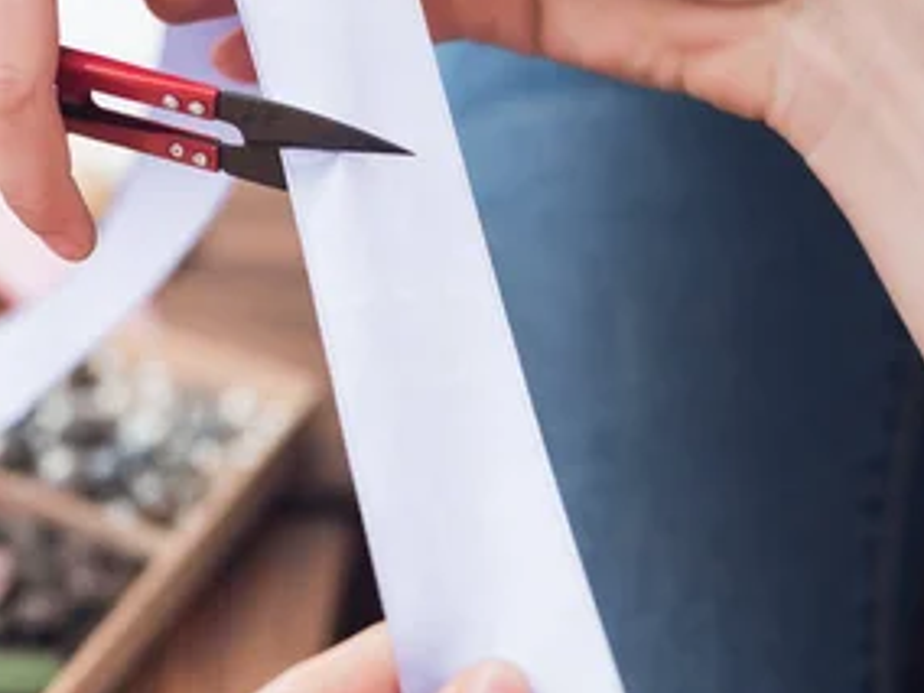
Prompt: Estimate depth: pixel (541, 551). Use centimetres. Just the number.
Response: 75.1

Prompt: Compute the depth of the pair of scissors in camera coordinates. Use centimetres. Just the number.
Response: 78.8

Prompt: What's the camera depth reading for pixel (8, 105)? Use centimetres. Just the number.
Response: 80.5

